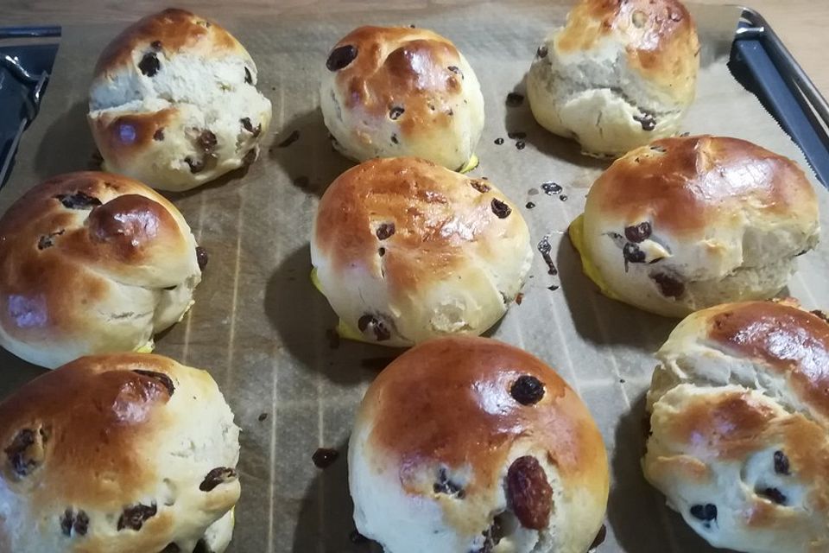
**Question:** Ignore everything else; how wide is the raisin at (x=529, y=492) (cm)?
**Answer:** 1.4 centimetres

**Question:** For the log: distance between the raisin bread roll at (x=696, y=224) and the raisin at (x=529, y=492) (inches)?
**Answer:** 5.2 inches

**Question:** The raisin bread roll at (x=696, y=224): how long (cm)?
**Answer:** 9.2 centimetres

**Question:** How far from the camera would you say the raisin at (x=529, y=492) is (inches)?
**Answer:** 13.4 inches

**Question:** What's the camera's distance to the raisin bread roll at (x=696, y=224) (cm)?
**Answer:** 41.6 centimetres

